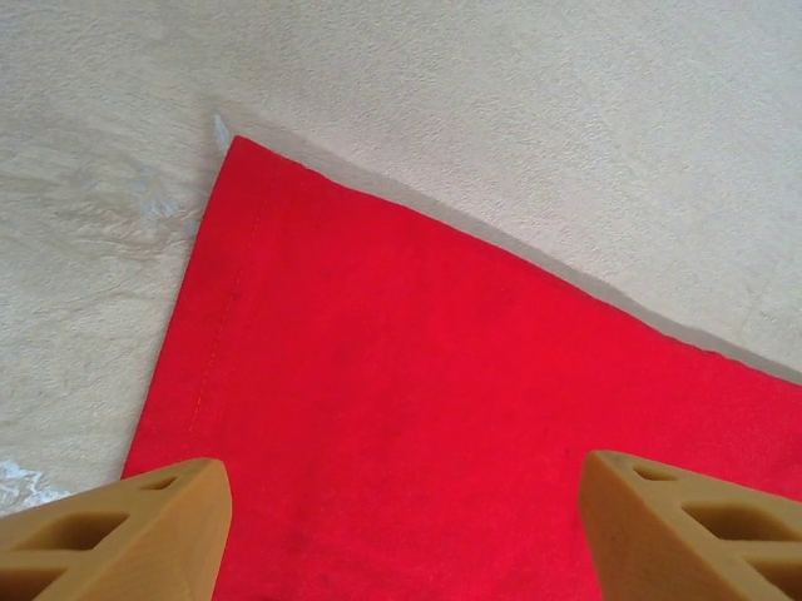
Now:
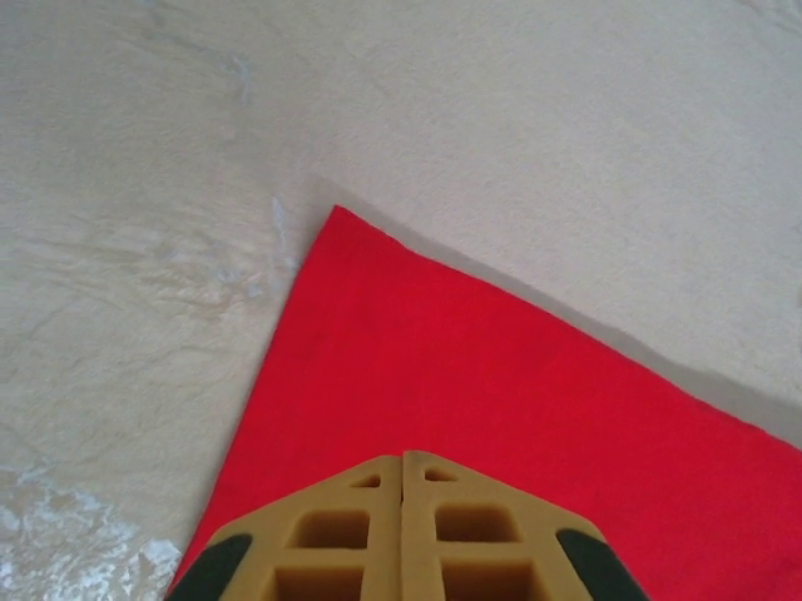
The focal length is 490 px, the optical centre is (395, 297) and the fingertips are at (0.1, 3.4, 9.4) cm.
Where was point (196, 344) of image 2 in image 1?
[129, 291]
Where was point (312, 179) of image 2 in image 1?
[264, 93]
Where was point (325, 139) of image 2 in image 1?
[278, 43]
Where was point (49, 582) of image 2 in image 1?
out of view
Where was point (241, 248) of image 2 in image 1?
[178, 176]
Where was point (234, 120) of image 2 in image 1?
[162, 15]
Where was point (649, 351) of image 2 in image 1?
[645, 299]
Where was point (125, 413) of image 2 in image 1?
[48, 370]
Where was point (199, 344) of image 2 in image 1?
[133, 291]
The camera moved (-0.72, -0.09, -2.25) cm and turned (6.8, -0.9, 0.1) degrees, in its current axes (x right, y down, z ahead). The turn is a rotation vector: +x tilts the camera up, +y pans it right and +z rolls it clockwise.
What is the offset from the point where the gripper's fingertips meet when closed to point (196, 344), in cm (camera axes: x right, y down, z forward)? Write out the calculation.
Match in image 1: (129, 291)
Lens distortion: small
Corrected for the turn = (129, 291) rotated by (-6.8, 0.9, -0.1) degrees = (137, 350)
Disparity in x = 137 - 196 = -59 px
Pixels from centre = 137 - 395 = -258 px
Depth = (focal length · move right - pixels from centre · move ahead) / disparity = (490 · (-0.72) - (-258) · (-2.25)) / (-59) = (-352.8 - 580.5) / (-59) = -933.3 / (-59) = 15.8 cm
Right of the camera = (x - centre x) · depth / focal length = (196 - 395) · 15.8 / 490 = -6.4 cm
Down from the camera = (y - centre y) · depth / focal length = (344 - 297) · 15.8 / 490 = 1.5 cm
From the fingertips = (right, down, depth) - fingertips = (-6.4, 1.5, 15.8) - (0.1, 3.4, 9.4) = (-6.5, -1.9, 6.4) cm
Is that point where the fingertips would close? no
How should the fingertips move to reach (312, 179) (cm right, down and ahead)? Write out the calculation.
Match in image 1: (264, 93)
Lens distortion: small
Corrected for the turn = (264, 93) rotated by (-6.8, 0.9, -0.1) degrees = (277, 159)
Disparity in x = 277 - 312 = -35 px
Pixels from centre = 277 - 395 = -118 px
Depth = (focal length · move right - pixels from centre · move ahead) / disparity = (490 · (-0.72) - (-118) · (-2.25)) / (-35) = (-352.8 - 265.5) / (-35) = -618.3 / (-35) = 17.7 cm
Right of the camera = (x - centre x) · depth / focal length = (312 - 395) · 17.7 / 490 = -3.0 cm
Down from the camera = (y - centre y) · depth / focal length = (179 - 297) · 17.7 / 490 = -4.3 cm
From the fingertips = (right, down, depth) - fingertips = (-3.0, -4.3, 17.7) - (0.1, 3.4, 9.4) = (-3.1, -7.7, 8.3) cm
Is that point where the fingertips would close? no
